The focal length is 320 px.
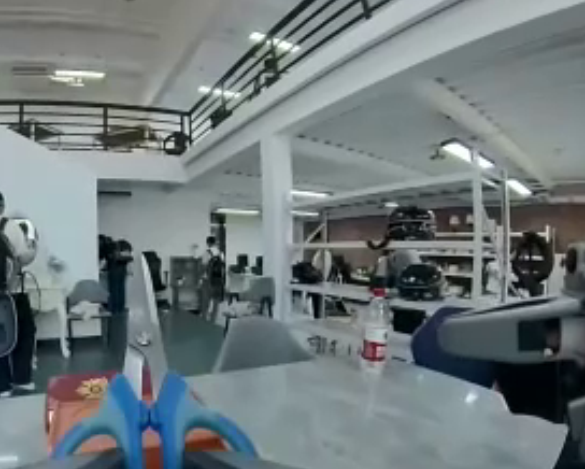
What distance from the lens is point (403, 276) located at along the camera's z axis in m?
2.578

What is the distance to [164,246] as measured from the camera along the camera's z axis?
5.839 m

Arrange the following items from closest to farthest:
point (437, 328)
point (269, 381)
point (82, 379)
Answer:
point (82, 379)
point (269, 381)
point (437, 328)

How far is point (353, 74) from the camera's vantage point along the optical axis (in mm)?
2800

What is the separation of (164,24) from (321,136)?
450.2cm

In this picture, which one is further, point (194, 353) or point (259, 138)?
point (259, 138)

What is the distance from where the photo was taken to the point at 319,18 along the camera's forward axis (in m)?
3.572

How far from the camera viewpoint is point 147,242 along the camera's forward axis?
5595 millimetres

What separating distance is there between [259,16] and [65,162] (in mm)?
4956

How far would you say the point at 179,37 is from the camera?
5717 millimetres

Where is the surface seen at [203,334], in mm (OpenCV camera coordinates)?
(-1109, 1307, 4037)

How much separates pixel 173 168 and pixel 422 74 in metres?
3.979

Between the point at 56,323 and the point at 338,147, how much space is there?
14.396 ft

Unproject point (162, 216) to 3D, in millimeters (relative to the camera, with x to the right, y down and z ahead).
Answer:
(-2373, -401, 5822)

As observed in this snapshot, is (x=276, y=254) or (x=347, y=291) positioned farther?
(x=276, y=254)

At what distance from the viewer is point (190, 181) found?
539.0cm

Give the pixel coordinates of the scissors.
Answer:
(145,414)

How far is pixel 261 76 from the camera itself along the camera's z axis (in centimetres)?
427.1
